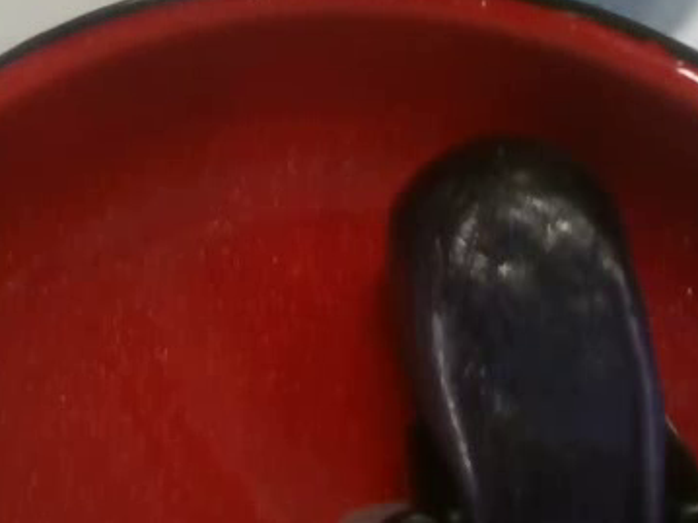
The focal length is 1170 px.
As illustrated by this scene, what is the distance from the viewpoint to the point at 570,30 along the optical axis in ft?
0.626

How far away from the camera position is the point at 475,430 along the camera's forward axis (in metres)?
0.160

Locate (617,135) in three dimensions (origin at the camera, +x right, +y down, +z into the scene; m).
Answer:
(0.045, -0.021, 0.199)

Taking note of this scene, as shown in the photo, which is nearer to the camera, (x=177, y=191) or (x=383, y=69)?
(x=383, y=69)

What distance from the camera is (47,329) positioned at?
0.231 meters

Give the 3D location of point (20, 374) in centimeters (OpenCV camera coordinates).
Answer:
(-6.5, 2.2, 23.1)

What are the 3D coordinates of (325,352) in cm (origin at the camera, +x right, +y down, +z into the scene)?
(-0.4, 1.8, 22.4)

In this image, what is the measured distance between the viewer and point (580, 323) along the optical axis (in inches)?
6.43

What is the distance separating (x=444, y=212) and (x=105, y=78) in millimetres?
73

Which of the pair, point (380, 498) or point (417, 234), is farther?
point (380, 498)

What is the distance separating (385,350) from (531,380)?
63 mm

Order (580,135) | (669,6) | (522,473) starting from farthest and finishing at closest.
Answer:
(669,6) → (580,135) → (522,473)

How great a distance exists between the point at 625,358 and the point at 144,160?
105 mm

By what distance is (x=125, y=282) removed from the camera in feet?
0.757

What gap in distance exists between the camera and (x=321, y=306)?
225 millimetres

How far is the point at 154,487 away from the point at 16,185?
63 mm

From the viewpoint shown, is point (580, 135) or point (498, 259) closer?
point (498, 259)

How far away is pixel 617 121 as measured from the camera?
0.646ft

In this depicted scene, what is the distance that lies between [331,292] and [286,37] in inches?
1.95

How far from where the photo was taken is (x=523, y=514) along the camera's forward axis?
15.6cm

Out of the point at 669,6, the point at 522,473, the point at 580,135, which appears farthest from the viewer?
the point at 669,6

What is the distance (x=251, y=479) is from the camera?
22.3cm
